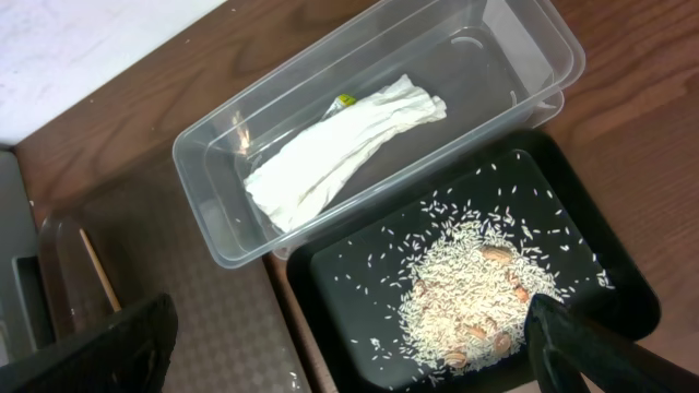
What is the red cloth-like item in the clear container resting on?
The item is white, not red; it rests on the container's bottom.
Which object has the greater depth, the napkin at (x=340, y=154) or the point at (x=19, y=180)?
the point at (x=19, y=180)
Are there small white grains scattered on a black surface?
Yes, there are.
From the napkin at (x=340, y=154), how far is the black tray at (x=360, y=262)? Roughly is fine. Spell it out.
eleven centimetres
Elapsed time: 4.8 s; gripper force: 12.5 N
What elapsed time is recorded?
The recorded elapsed time is 4.8 s.
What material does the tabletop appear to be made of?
It appears to be wood.
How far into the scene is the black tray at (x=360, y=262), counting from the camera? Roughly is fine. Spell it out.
thirty-six centimetres
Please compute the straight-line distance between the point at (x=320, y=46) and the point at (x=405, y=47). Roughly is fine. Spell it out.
ten centimetres
